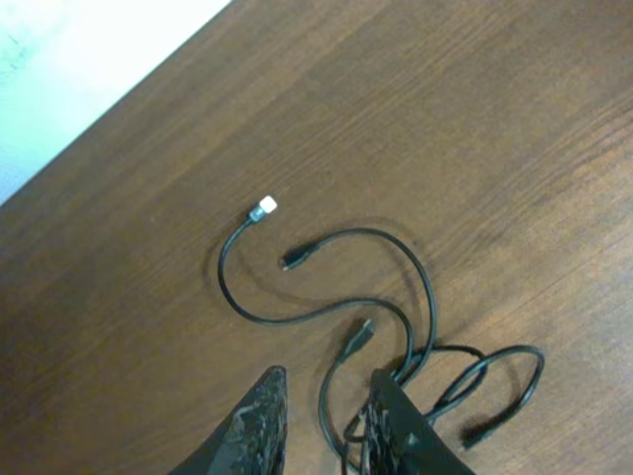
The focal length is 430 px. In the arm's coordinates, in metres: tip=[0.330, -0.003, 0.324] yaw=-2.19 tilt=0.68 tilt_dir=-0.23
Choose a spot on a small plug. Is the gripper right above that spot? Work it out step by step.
Small plug: pixel (359, 338)
Where the gripper would land: (434, 328)
Gap right in the picture ≈ -0.071 m
Gap up in the picture ≈ -0.010 m
Picture right, in the arm's axes = (cos(yaw), sin(yaw)) = (cos(-2.19), sin(-2.19)) = (-0.580, -0.814)
Picture up, in the arm's axes = (-sin(yaw), cos(yaw)) = (0.814, -0.580)
Move = gap right · picture right + gap up · picture up = -0.071 · (-0.580, -0.814) + (-0.010) · (0.814, -0.580) = (0.033, 0.064) m
New position = tip + move = (0.330, -0.003) + (0.033, 0.064) = (0.363, 0.061) m
Distance to move = √(0.033² + 0.064²) = 0.072 m
Lined up (within 0.02 m)? 0.072 ≥ 0.02, so no
